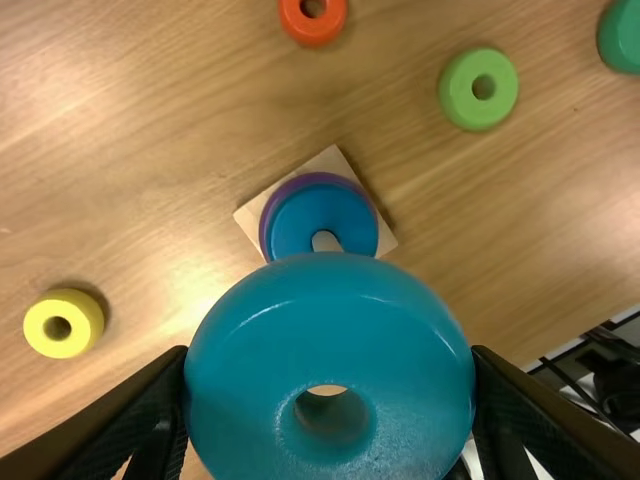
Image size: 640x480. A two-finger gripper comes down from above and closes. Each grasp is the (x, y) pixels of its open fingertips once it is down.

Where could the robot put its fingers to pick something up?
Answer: [[458, 38], [484, 143]]

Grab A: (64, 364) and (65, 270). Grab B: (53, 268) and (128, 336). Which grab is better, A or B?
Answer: A

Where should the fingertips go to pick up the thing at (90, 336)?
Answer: [[35, 282], [105, 353]]

